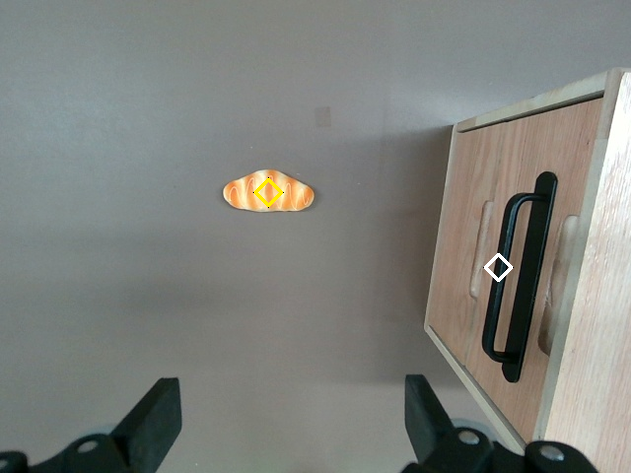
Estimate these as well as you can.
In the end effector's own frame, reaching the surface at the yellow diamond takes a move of 6.0 cm left, 5.7 cm up and 42.2 cm forward.
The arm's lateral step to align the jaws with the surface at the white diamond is 18.6 cm right.
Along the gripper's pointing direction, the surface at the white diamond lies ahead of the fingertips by 20.3 cm.
